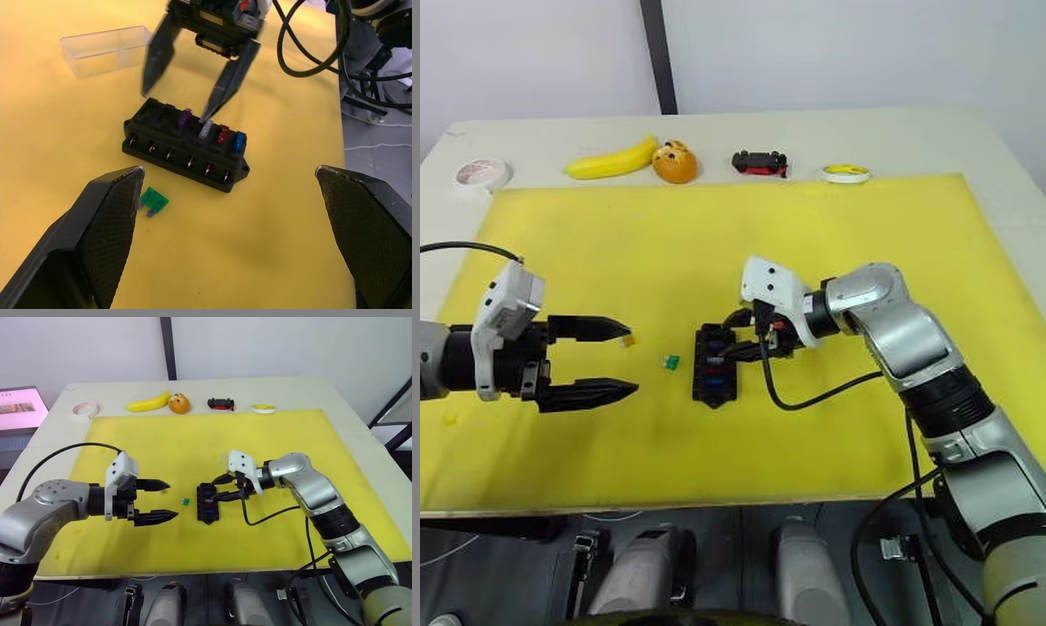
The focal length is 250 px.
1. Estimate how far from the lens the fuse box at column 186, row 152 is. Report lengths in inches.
That's 7.4 in.
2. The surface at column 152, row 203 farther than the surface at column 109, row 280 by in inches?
It's 4.3 in farther away.
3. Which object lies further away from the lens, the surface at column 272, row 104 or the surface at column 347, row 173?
My answer is the surface at column 272, row 104.
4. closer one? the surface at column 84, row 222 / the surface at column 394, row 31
I'd say the surface at column 84, row 222.
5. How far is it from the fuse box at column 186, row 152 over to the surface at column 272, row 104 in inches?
~5.4 in
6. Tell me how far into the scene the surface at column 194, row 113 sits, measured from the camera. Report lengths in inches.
9.7 in or so.
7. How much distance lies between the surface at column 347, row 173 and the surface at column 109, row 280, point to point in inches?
About 3.2 in apart.
